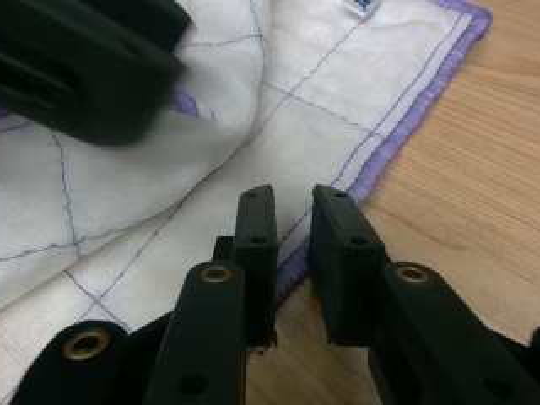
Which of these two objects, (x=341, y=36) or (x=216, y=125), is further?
(x=341, y=36)

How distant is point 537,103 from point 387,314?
12.7cm

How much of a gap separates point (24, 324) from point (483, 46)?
200mm

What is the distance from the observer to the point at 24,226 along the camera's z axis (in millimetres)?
107

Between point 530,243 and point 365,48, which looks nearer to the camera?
point 530,243

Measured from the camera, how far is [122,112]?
7.1 centimetres

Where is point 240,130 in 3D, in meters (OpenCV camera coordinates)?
(-0.009, -0.020, 0.104)

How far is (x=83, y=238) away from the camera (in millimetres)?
109

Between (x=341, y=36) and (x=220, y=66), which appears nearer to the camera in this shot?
(x=220, y=66)

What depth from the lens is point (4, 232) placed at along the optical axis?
10.6 centimetres

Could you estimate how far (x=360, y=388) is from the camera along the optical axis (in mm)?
94

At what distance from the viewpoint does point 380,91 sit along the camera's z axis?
14.4cm

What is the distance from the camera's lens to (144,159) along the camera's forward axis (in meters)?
0.112

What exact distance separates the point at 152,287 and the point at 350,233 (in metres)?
0.063

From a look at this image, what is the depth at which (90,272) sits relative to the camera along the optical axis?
108 mm

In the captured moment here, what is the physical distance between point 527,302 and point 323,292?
0.214 feet

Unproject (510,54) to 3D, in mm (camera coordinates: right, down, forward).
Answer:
(101, -62, 157)
